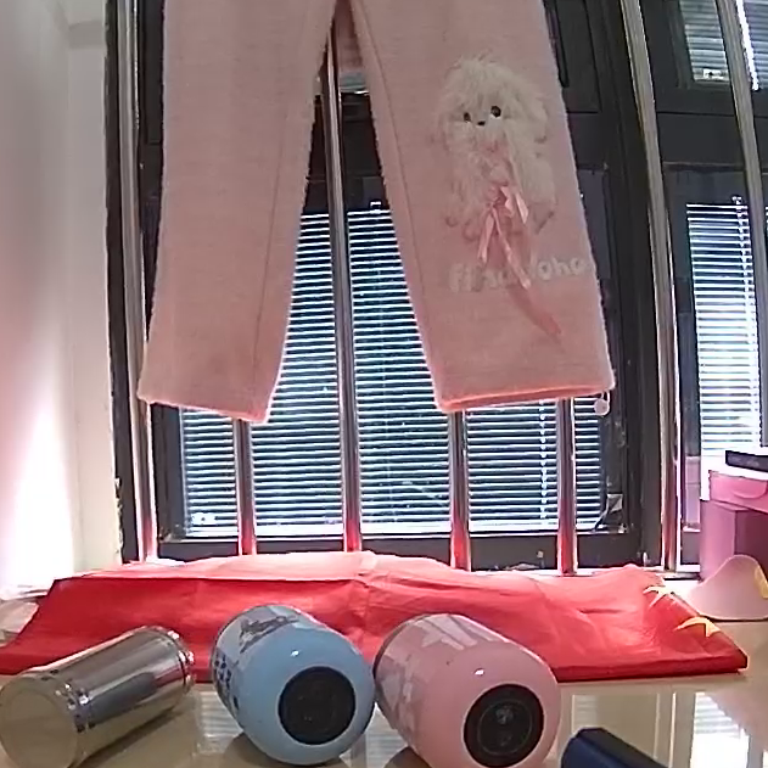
- With respect to the steel cup located at column 91, row 699, is the blue cup located at column 298, row 699 on the right or the left as seen in the photo?
- Right.
- For grasp planning: is the width of the steel cup located at column 91, row 699 more than 4.6 cm? Answer yes or no.
- Yes.
- Where is the pink cup located at column 471, row 717 relative to the steel cup located at column 91, row 699 in the image, left or right?
- Right.
